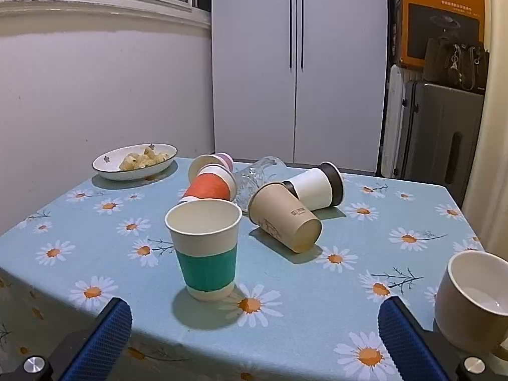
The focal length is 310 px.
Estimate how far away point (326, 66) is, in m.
1.509
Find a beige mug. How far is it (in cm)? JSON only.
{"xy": [488, 290], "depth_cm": 25.9}
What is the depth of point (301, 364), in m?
0.246
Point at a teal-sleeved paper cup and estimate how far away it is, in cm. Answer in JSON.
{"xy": [207, 267], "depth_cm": 29.0}
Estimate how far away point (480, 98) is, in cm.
91.7
